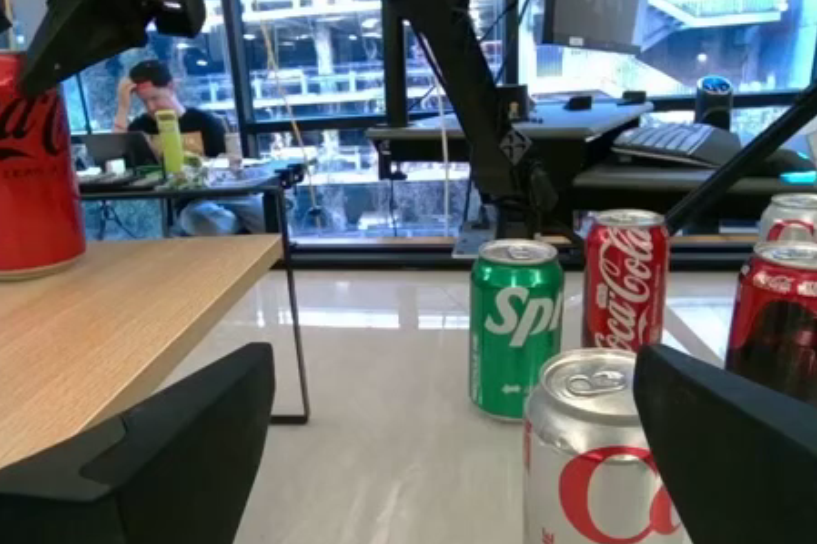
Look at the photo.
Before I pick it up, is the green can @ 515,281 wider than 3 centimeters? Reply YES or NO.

YES

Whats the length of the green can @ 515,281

approximately 12.5 centimeters

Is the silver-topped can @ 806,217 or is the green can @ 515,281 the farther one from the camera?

the silver-topped can

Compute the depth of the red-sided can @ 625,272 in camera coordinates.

approximately 46.0 centimeters

